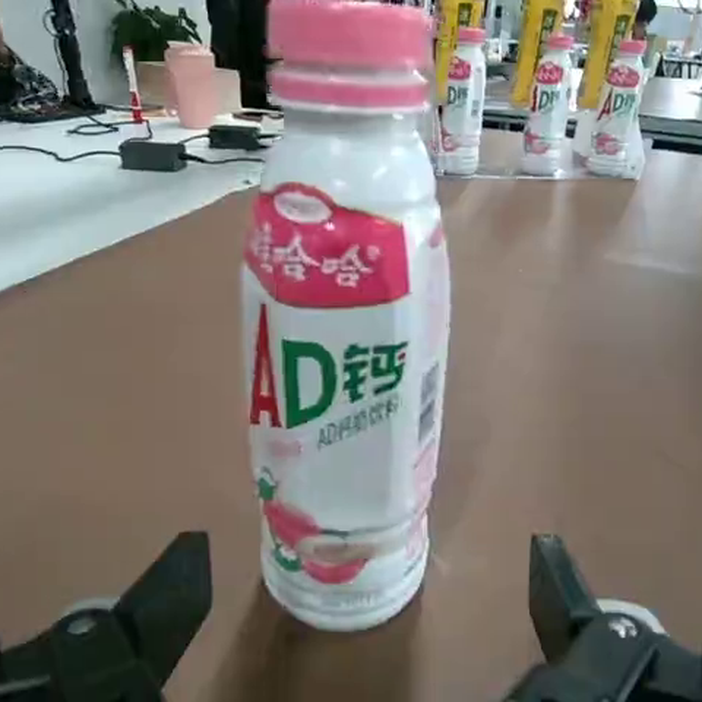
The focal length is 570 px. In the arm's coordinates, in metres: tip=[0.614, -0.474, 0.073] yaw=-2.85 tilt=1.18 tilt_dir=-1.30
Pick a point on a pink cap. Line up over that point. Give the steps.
Pink cap: pixel (353, 50)
Spot straight below the gripper: (369, 694)
Gap right in the image ≈ -0.009 m
Gap up in the image ≈ 0.032 m
Image right, in the arm's axes = (cos(yaw), sin(yaw)) = (cos(-2.85), sin(-2.85)) = (-0.958, -0.287)
Image up, in the arm's axes = (-sin(yaw), cos(yaw)) = (0.287, -0.958)
Move = gap right · image right + gap up · image up = -0.009 · (-0.958, -0.287) + 0.032 · (0.287, -0.958) = (0.018, -0.028) m
Goal = tip + move = (0.614, -0.474) + (0.018, -0.028) = (0.632, -0.502) m
Distance to move = √(0.018² + (-0.028)²) = 0.033 m
Lined up before the move (within 0.02 m)? 0.033 ≥ 0.02, so no
